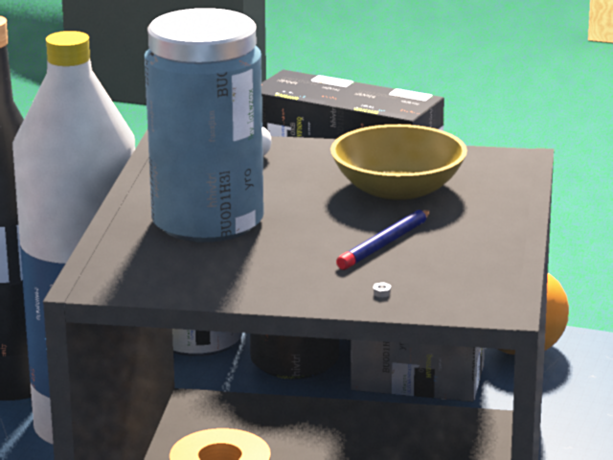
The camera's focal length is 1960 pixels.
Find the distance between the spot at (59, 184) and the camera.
~4.6 feet.
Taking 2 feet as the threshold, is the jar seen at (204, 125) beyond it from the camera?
Yes.
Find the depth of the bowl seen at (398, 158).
~4.5 feet.
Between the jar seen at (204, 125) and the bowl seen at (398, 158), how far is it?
~0.6 feet.
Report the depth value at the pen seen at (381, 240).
~4.1 feet.
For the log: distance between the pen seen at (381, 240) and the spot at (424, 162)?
~0.4 feet.
